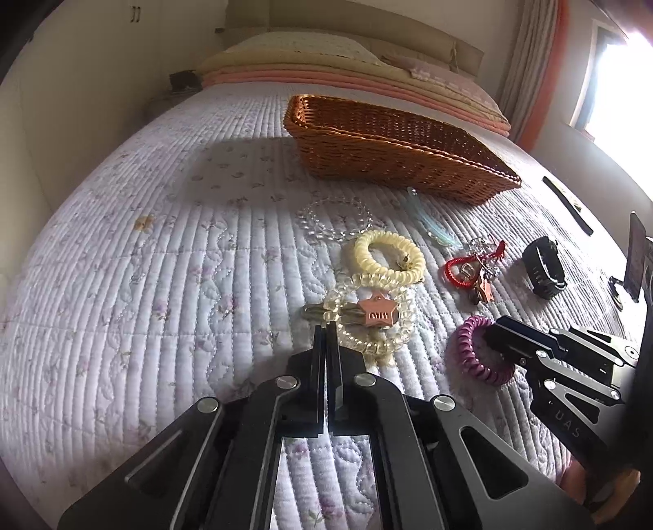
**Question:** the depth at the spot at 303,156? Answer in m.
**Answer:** 0.228 meters.

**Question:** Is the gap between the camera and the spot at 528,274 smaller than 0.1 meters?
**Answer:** No.

